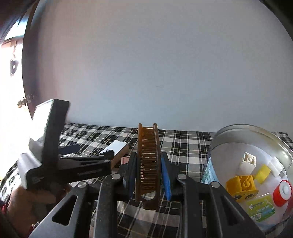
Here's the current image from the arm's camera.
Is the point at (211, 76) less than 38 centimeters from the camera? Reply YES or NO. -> YES
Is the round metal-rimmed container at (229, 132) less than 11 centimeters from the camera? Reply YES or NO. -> NO
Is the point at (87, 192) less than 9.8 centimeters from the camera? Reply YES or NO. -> YES
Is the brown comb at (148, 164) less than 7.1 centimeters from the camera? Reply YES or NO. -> NO
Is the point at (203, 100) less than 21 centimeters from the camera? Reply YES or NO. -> NO
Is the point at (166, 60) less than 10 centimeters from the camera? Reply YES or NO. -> NO
